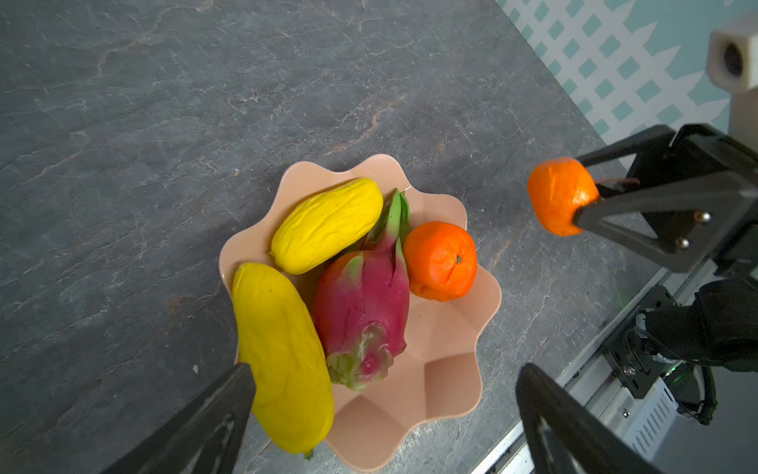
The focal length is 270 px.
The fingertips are 0.19 m off the table.
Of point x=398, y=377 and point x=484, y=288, point x=398, y=377 is lower.
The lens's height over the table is 0.29 m.
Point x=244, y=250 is 0.06 m above the table.
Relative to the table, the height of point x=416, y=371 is 0.03 m.
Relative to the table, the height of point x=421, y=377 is 0.03 m.
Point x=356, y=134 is 0.00 m above the table.
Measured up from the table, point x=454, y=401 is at 0.06 m.
